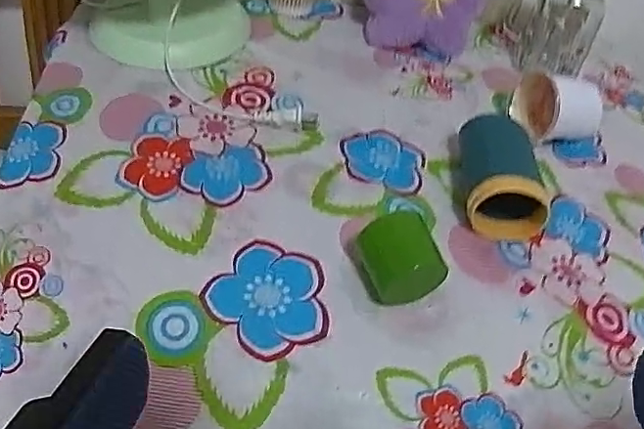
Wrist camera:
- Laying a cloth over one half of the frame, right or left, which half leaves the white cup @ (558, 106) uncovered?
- Left
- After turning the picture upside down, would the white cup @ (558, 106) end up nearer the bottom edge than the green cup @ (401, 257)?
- Yes
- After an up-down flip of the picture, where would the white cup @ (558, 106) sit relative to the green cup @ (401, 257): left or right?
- Right
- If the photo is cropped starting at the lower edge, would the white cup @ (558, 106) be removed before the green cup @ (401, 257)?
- No
